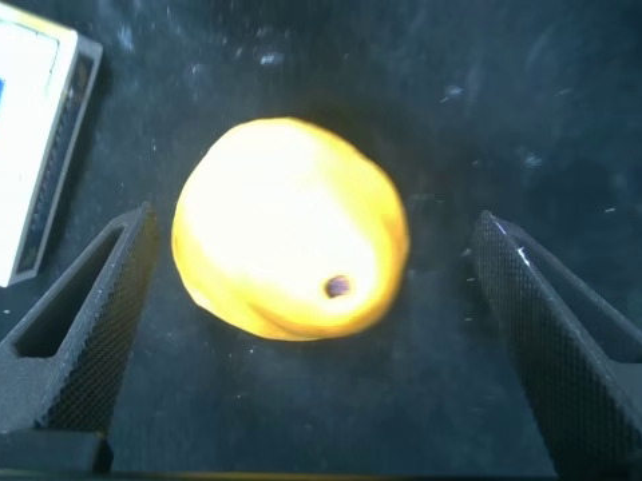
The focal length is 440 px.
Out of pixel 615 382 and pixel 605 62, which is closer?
pixel 615 382

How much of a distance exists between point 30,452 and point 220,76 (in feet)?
0.441

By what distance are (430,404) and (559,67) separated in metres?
0.130

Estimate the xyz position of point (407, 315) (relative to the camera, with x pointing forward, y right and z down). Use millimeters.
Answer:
(167, 32, 29)

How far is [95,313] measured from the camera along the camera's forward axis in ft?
0.271

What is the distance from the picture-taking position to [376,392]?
6.74 inches

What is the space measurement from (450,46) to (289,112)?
6.0cm

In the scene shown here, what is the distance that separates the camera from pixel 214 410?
173 millimetres

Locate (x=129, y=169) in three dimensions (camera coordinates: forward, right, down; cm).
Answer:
(16.1, -7.4, -2.8)

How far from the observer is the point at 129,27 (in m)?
0.155

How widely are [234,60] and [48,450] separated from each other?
0.451 feet

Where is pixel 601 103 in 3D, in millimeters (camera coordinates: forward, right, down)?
(158, 96, -47)

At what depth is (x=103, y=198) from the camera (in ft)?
0.535

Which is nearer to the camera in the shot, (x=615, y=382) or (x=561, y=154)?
(x=615, y=382)

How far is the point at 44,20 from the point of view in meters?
0.141

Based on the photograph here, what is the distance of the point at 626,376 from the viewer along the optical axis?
3.14 inches

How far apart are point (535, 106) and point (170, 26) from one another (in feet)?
0.438

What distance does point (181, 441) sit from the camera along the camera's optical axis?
175 millimetres

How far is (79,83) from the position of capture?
150 millimetres

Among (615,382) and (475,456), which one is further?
(475,456)

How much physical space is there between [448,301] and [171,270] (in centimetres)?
10.6
